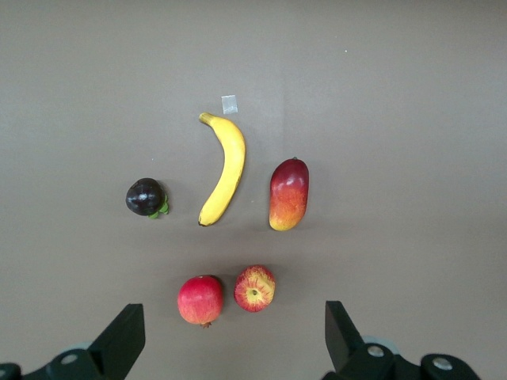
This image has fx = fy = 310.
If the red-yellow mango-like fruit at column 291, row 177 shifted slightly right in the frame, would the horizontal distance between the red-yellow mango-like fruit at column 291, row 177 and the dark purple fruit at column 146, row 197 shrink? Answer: no
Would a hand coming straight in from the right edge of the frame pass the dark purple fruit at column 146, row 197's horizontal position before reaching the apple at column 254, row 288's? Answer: no
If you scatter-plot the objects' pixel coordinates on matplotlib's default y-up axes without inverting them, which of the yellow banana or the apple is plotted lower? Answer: the yellow banana
